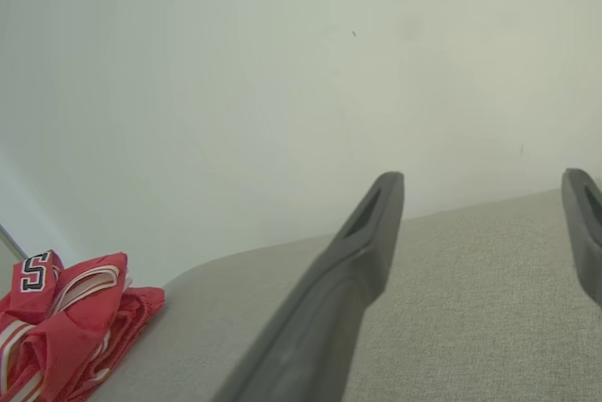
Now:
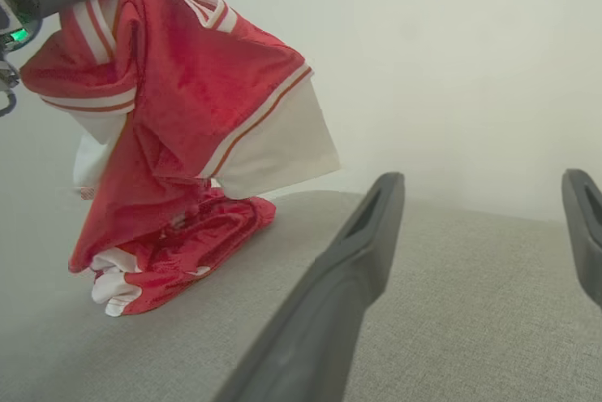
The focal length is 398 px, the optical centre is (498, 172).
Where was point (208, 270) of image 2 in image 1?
[107, 371]
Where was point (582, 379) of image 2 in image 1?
[447, 335]
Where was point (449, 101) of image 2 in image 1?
[314, 138]
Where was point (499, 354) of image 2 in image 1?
[382, 341]
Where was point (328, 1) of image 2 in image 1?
[163, 72]
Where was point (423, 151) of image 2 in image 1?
[306, 191]
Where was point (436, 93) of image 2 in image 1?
[300, 133]
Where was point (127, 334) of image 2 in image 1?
out of view
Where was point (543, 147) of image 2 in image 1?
[413, 154]
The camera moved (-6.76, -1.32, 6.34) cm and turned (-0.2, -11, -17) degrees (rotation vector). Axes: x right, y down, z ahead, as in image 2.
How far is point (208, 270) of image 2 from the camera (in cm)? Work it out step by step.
Same point in image 1: (107, 371)
Lens distortion: too large to triangulate
Depth by eye ≈ 42.0 cm
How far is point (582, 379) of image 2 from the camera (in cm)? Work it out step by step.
Same point in image 1: (447, 335)
Lens distortion: small
With the camera's turn undone = (447, 335) rotated by (0.2, 11, 17) degrees = (478, 320)
Shift in x = 478 - 582 = -104 px
Pixels from centre = 478 - 498 = -20 px
Depth = (focal length × move right - pixels from centre × move ahead) / shift = (398 × (-6.76) - (-20) × 6.34) / (-104) = (-2690.48 - (-126.8)) / (-104) = -2563.68 / (-104) = 24.7 cm
